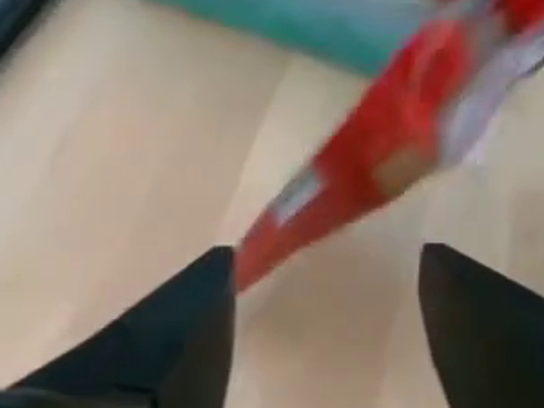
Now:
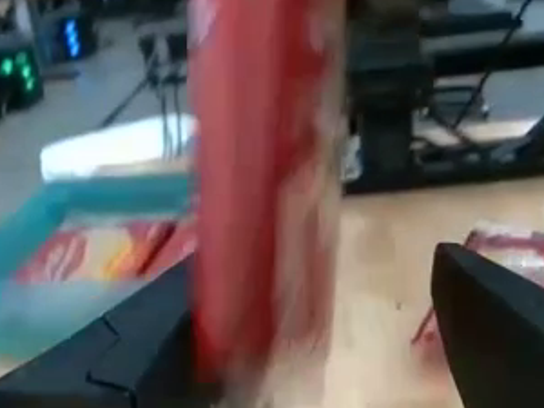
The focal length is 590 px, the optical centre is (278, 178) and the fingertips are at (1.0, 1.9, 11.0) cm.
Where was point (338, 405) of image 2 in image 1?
[488, 176]
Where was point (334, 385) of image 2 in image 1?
[490, 152]
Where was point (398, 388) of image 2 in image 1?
out of view
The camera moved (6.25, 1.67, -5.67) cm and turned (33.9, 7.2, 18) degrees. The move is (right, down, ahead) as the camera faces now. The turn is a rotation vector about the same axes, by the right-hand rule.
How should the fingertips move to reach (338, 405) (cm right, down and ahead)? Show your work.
In image 1: (488, 176)
Lens distortion: small
Corrected for the turn = (488, 176) rotated by (-33.9, -7.2, -18) degrees = (480, 488)
Shift in x = 480 - 338 = 142 px
Pixels from centre = 480 - 278 = 202 px
Depth = (focal length * move right - pixels from centre * move ahead) / shift = (590 * 6.25 - 202 * (-5.67)) / 142 = (3687.5 - (-1145.34)) / 142 = 4832.84 / 142 = 34.0 cm
Right of the camera = (x - centre x) * depth / focal length = (338 - 278) * 34.0 / 590 = 3.5 cm
Down from the camera = (y - centre y) * depth / focal length = (405 - 178) * 34.0 / 590 = 13.1 cm
From the fingertips = (right, down, depth) - fingertips = (3.5, 13.1, 34.0) - (1.0, 1.9, 11.0) = (2.5, 11.2, 23.0) cm
Between the fingers? no
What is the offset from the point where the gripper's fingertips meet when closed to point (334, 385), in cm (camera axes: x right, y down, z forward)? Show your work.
In image 1: (490, 152)
Lens distortion: small
Corrected for the turn = (490, 152) rotated by (-33.9, -7.2, -18) degrees = (469, 460)
Shift in x = 469 - 334 = 135 px
Pixels from centre = 469 - 278 = 191 px
Depth = (focal length * move right - pixels from centre * move ahead) / shift = (590 * 6.25 - 191 * (-5.67)) / 135 = (3687.5 - (-1082.97)) / 135 = 4770.47 / 135 = 35.3 cm
Right of the camera = (x - centre x) * depth / focal length = (334 - 278) * 35.3 / 590 = 3.4 cm
Down from the camera = (y - centre y) * depth / focal length = (385 - 178) * 35.3 / 590 = 12.4 cm
From the fingertips = (right, down, depth) - fingertips = (3.4, 12.4, 35.3) - (1.0, 1.9, 11.0) = (2.4, 10.5, 24.3) cm
Between the fingers? no
